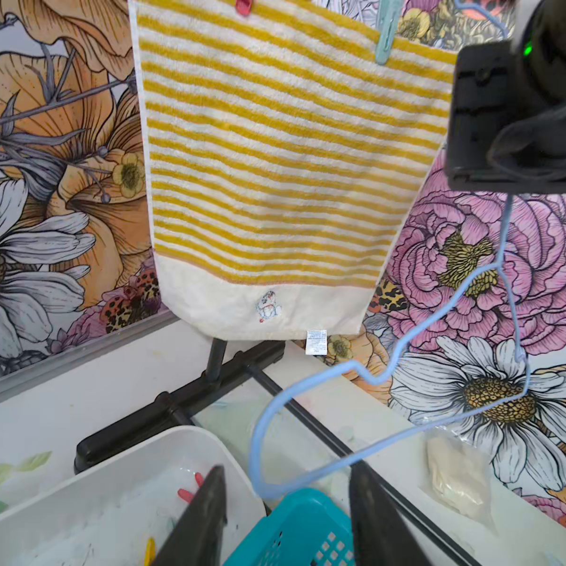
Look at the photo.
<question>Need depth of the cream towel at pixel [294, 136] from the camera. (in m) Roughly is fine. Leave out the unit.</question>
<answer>0.27</answer>
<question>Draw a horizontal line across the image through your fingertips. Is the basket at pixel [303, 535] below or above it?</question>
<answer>below</answer>
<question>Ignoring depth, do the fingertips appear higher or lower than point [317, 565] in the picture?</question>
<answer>higher</answer>
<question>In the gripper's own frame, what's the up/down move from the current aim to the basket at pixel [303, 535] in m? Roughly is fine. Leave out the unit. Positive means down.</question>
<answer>0.26</answer>
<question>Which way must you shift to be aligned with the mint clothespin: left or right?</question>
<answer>right</answer>
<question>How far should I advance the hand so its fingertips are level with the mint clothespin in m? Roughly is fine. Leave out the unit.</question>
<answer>0.24</answer>
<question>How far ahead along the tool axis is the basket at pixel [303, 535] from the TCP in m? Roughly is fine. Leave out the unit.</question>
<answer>0.12</answer>
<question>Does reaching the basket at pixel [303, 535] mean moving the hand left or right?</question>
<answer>right</answer>
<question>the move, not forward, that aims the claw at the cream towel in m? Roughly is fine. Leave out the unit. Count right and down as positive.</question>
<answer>[0.00, -0.08]</answer>
